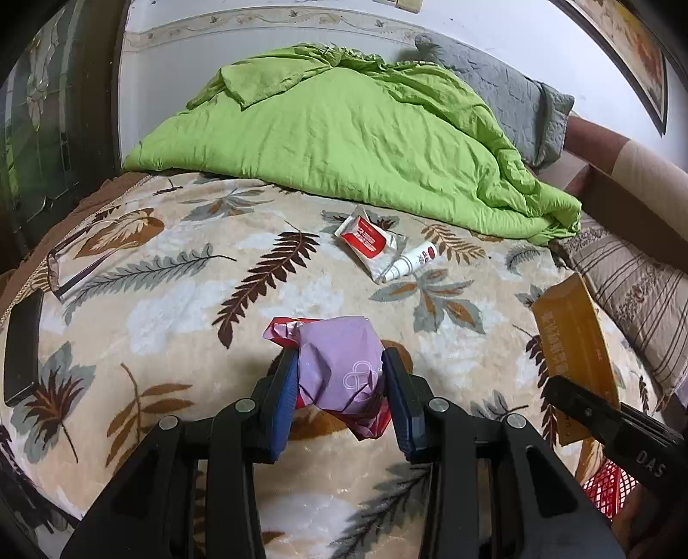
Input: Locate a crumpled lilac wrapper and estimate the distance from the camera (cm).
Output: (339,366), 10.6 cm
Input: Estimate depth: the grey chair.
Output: not found
